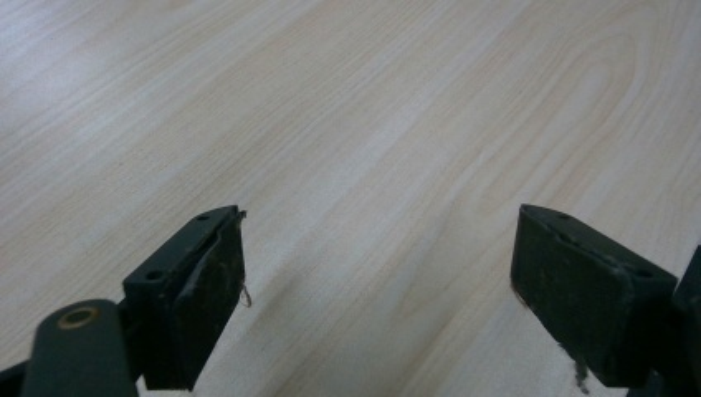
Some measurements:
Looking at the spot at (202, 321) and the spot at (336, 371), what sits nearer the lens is the spot at (202, 321).
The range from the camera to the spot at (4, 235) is 131 mm.
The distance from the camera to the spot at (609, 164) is 147 mm.
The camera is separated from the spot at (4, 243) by 129 mm.
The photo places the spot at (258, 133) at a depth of 149 mm.
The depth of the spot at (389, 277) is 127 mm.
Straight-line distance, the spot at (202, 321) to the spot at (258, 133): 93 mm.
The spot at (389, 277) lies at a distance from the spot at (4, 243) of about 140 mm.
